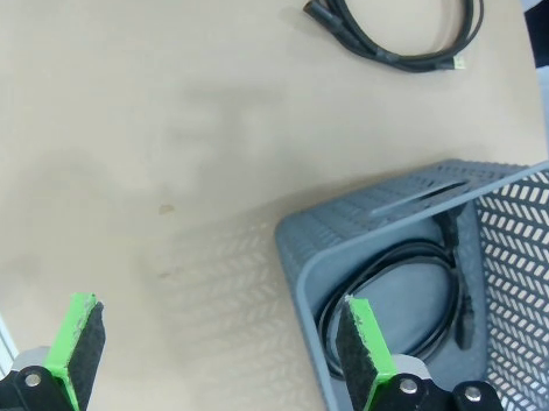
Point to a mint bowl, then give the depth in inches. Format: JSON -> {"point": null, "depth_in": null}
Find the tan table and give the pixel. Format: JSON -> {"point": [118, 75]}
Let me know the depth of the spot at pixel (457, 4). Measure in inches. Round it. Format: JSON -> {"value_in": 14}
